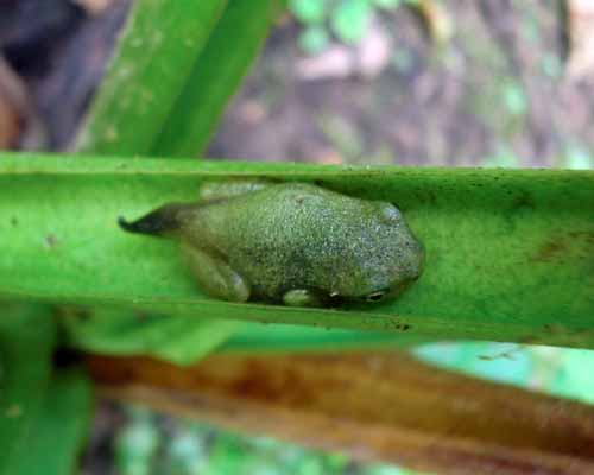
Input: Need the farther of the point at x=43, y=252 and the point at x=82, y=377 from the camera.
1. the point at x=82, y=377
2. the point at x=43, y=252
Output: 1. the point at x=82, y=377
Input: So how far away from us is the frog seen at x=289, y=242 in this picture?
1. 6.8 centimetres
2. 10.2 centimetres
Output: 1. 6.8 centimetres
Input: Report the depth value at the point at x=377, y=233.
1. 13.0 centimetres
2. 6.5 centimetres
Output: 2. 6.5 centimetres
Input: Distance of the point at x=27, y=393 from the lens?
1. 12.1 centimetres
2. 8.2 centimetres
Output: 2. 8.2 centimetres
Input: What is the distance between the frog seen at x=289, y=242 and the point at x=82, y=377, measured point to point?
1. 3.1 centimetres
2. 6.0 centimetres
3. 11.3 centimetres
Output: 1. 3.1 centimetres
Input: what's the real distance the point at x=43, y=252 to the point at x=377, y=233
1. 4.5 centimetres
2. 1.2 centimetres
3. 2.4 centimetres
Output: 3. 2.4 centimetres
